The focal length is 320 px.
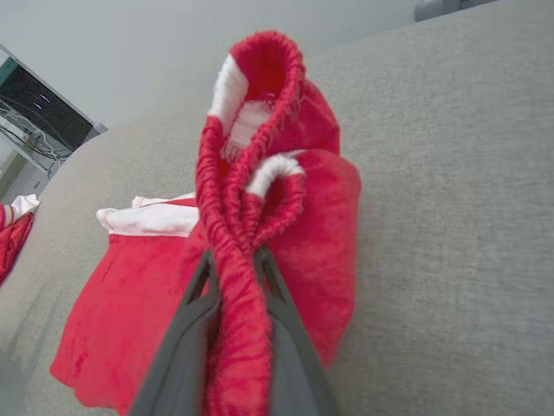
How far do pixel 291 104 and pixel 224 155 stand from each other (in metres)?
0.03

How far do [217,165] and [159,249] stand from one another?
0.15 m

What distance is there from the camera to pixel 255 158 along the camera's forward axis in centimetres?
10.1

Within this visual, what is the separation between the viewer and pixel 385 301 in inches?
5.92

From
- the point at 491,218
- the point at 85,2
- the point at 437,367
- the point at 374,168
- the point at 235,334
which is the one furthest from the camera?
the point at 85,2

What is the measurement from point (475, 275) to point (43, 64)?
3.536 feet

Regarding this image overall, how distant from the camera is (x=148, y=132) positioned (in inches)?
16.35

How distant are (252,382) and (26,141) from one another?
2186 millimetres

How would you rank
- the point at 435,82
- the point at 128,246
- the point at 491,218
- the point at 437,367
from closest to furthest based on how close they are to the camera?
the point at 437,367
the point at 491,218
the point at 435,82
the point at 128,246

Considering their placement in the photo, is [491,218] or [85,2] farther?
[85,2]

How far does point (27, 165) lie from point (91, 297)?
2.72m

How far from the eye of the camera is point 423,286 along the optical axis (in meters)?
0.15

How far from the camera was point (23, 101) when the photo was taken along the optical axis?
1.51m

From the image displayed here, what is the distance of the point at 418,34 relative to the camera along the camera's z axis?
26.5 centimetres

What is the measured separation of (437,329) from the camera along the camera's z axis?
13.6 cm

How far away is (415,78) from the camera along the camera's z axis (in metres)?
0.23

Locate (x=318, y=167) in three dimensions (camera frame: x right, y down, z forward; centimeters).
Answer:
(1.4, -1.4, 11.8)

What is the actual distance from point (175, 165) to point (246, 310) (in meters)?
0.27

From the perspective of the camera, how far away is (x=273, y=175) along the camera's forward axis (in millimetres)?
102

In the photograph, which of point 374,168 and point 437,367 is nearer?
point 437,367

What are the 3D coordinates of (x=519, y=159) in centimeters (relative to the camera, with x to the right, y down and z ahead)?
(11.2, -2.2, 16.3)

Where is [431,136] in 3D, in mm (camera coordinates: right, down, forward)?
(86, -40, 194)

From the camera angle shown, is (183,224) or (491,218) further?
(183,224)
